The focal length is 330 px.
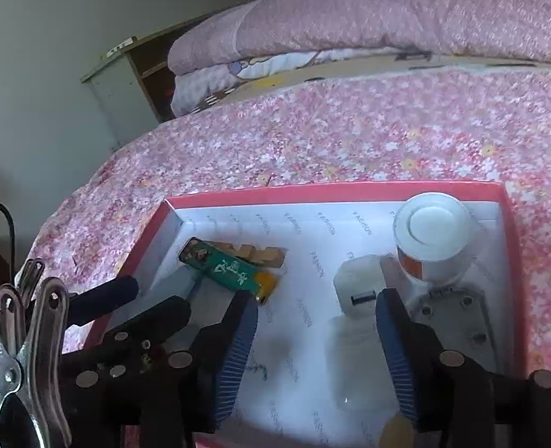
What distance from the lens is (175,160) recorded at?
0.46 m

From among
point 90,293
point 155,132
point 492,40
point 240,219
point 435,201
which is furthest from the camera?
point 155,132

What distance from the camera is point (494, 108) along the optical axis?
29.3 centimetres

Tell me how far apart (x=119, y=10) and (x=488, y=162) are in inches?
81.26

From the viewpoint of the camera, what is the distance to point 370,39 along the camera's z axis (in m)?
0.58

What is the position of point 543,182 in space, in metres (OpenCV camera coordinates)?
(0.183, -0.028, 0.167)

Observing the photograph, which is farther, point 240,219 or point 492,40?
point 492,40

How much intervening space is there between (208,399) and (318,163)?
10.26 inches

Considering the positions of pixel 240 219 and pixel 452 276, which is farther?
pixel 240 219

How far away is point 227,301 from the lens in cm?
22.8

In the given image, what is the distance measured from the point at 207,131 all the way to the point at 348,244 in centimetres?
36.2

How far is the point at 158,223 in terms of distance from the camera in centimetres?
29.0

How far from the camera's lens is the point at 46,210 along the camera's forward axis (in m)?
1.25

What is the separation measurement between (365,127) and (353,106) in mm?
68

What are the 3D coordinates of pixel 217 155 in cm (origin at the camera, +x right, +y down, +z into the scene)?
(-7.5, -8.6, 40.5)

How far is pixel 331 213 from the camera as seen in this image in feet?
0.77

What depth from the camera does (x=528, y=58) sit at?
38.7cm

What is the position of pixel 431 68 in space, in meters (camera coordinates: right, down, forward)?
(0.236, -0.243, 0.421)

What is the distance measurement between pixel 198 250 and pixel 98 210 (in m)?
0.30

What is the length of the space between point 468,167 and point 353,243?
11.3 centimetres

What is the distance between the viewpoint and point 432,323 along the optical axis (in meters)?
0.15

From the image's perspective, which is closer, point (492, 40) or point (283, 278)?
point (283, 278)

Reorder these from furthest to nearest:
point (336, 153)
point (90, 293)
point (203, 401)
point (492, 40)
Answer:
point (492, 40) > point (336, 153) > point (90, 293) > point (203, 401)
